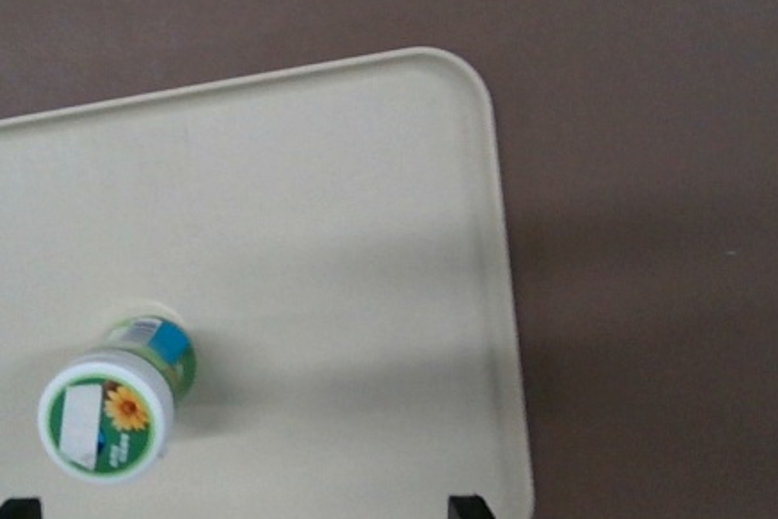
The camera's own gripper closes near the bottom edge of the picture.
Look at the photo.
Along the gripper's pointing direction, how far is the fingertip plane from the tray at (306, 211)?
197 mm
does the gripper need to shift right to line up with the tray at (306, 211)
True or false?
True
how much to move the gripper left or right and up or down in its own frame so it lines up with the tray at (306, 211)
Right: 16 mm, then up: 55 mm
